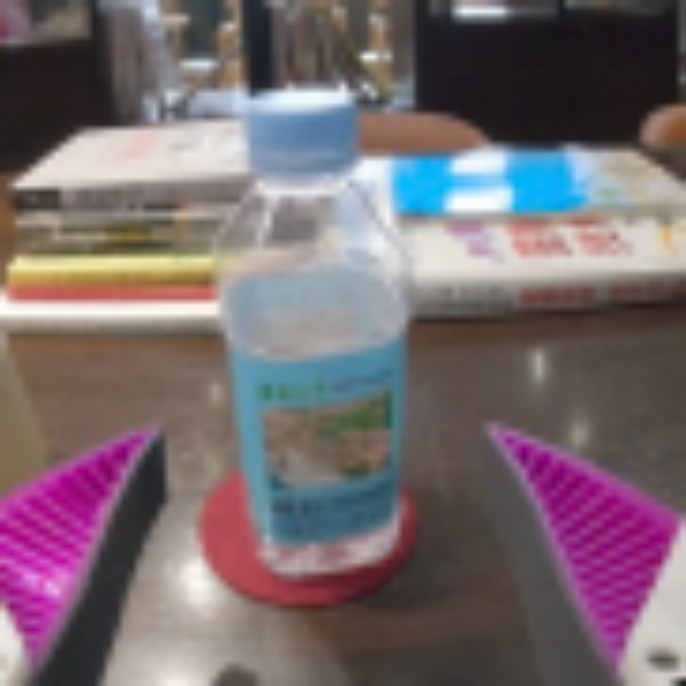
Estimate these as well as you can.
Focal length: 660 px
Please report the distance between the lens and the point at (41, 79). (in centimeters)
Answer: 138.0cm from the camera.
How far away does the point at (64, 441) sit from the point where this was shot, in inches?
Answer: Looks like 12.3in.
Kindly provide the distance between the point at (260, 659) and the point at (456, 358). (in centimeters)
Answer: 21.5cm or so.
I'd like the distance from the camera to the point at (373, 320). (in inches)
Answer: 7.5in or so.
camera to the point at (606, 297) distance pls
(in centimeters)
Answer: About 40.6cm.
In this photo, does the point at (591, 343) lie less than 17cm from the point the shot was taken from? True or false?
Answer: false
